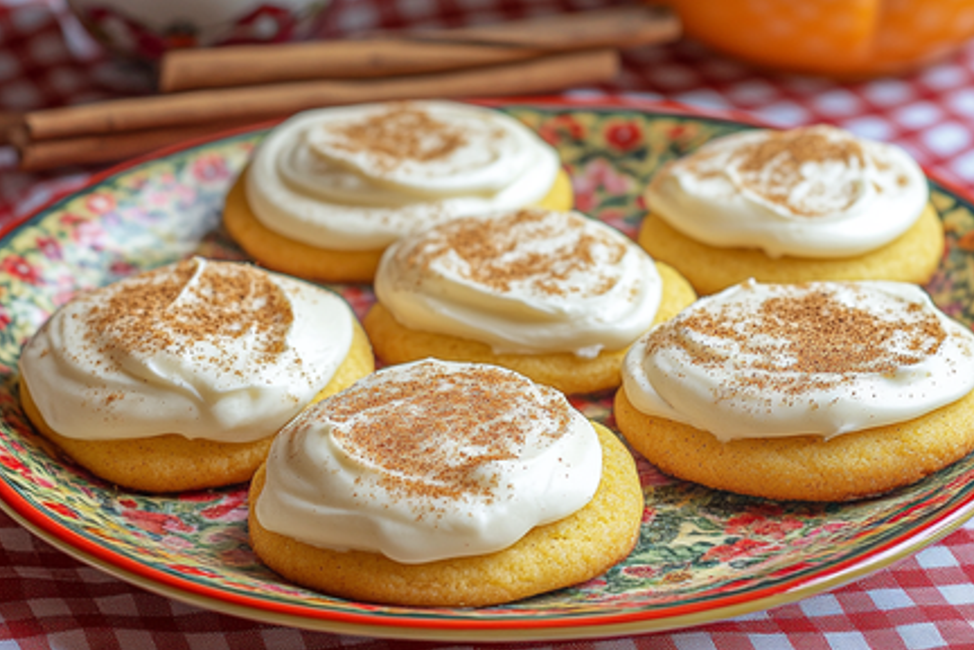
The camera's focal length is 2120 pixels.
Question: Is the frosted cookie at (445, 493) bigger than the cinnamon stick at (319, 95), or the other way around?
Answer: The cinnamon stick is bigger.

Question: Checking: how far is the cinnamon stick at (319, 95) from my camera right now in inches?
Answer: About 21.2 inches.

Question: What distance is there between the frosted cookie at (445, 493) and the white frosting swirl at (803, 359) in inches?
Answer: Somewhere around 3.0 inches.

